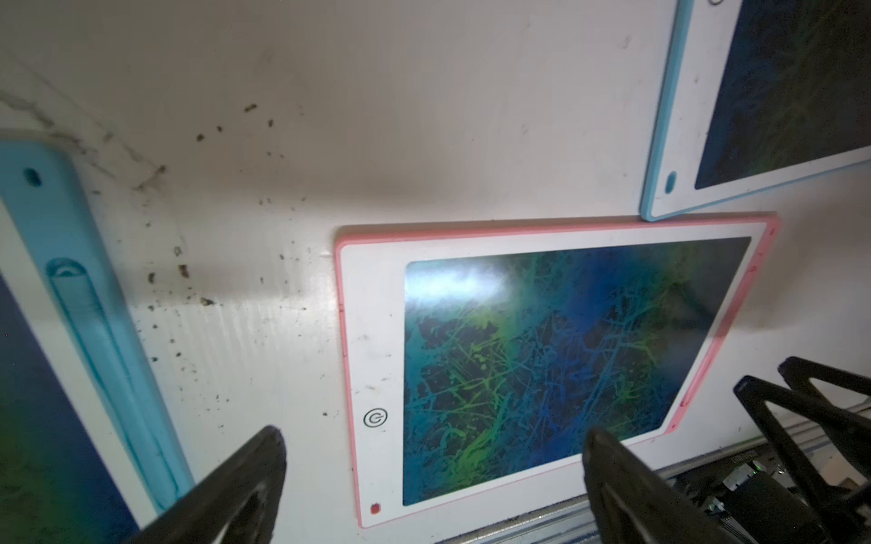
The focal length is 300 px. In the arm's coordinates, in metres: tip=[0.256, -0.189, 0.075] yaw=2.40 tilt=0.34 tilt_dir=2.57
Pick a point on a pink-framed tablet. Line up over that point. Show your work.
Pink-framed tablet: pixel (521, 333)
Spot straight below the gripper: (391, 330)
Gap right in the picture ≈ 0.074 m
Gap up in the picture ≈ -0.016 m
Picture right, in the arm's axes = (cos(yaw), sin(yaw)) = (cos(2.40), sin(2.40)) = (-0.737, 0.675)
Picture up, in the arm's axes = (-sin(yaw), cos(yaw)) = (-0.675, -0.737)
Move = gap right * picture right + gap up * picture up = 0.074 * (-0.737, 0.675) + (-0.016) * (-0.675, -0.737) = (-0.044, 0.062) m
New position = tip + move = (0.256, -0.189) + (-0.044, 0.062) = (0.212, -0.127) m
Distance to move = sqrt((-0.044)^2 + 0.062^2) = 0.076 m
Lined up before the move (within 0.02 m)? 0.076 >= 0.02, so no
